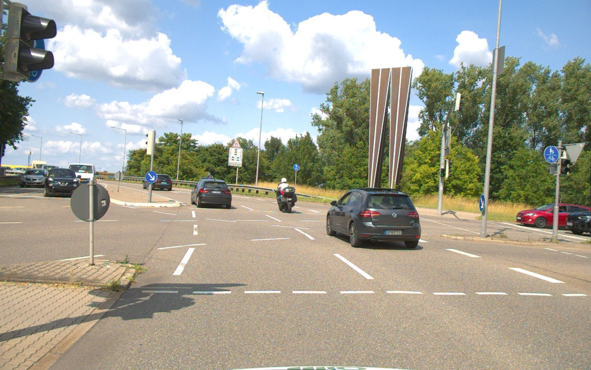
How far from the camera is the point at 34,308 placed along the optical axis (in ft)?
18.4

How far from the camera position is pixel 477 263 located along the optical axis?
421 inches

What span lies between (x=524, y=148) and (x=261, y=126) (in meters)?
47.5

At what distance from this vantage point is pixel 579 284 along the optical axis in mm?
8559

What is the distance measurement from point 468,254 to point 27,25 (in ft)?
34.4

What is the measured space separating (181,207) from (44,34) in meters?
20.6

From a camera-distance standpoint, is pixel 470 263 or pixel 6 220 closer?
pixel 470 263

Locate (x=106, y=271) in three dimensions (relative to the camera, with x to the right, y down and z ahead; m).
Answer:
(-3.00, 1.31, 7.68)

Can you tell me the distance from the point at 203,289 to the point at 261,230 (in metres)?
9.06

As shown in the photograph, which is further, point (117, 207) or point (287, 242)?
point (117, 207)

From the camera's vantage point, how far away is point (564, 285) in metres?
8.34

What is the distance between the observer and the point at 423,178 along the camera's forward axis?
250 feet

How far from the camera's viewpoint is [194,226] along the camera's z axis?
16.2 m

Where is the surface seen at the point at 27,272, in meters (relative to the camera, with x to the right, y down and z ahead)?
(-3.95, 1.25, 7.20)

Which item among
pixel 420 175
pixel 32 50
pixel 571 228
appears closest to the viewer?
pixel 32 50

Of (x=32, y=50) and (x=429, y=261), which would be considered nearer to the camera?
(x=32, y=50)

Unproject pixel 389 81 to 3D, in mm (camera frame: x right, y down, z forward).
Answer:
(8368, -8982, 46634)

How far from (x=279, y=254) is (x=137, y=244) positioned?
3.31 metres

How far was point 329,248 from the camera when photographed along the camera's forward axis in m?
12.3

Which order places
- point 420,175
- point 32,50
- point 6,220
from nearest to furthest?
point 32,50
point 6,220
point 420,175

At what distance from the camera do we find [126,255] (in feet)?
32.4

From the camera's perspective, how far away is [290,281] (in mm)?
7870

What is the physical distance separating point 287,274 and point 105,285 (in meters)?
2.96
